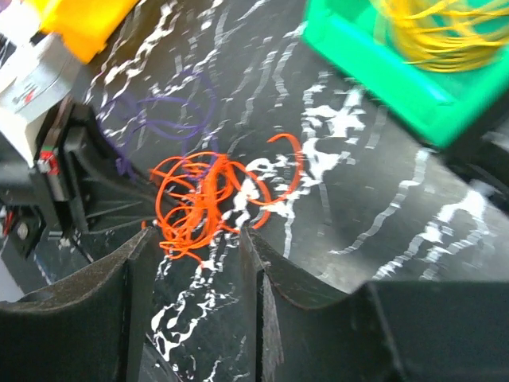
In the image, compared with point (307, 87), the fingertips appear lower.
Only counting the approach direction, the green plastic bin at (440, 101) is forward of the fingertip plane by 7.5 cm.
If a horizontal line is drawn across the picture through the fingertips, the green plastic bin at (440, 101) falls above it.
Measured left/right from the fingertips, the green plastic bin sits 13.2 cm to the right.
